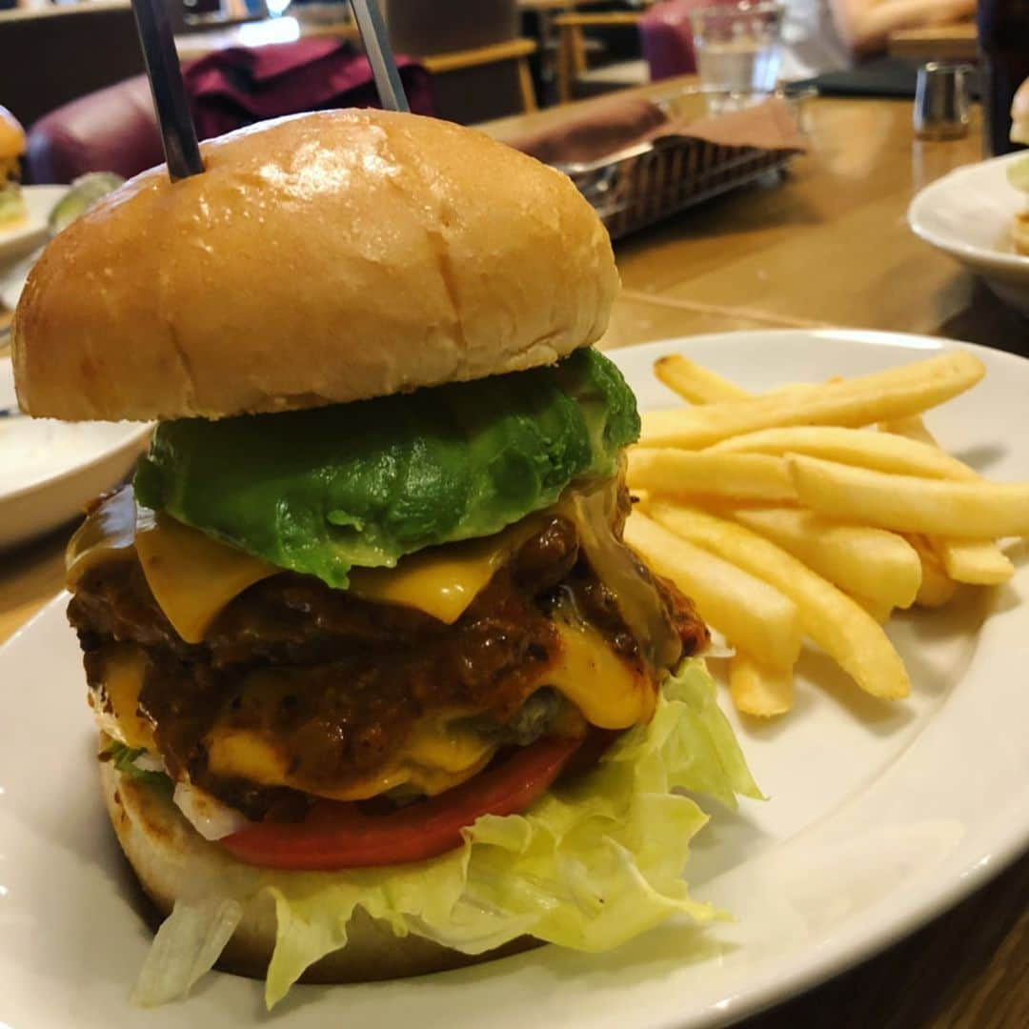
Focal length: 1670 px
- nearest to cam (the shredded lettuce located at (514, 859)|the spot at (801, 733)): The shredded lettuce located at (514, 859)
- the toasted top bun located at (312, 274) range from camera: 28.3 centimeters
- the green avocado depth estimate: 29.2 centimeters
- sensor-to-spot at (1027, 718) distance: 31.4 centimeters
- the spot at (130, 348) distance from lens: 28.7 centimeters
- camera-to-spot at (273, 801) distance: 30.6 centimeters
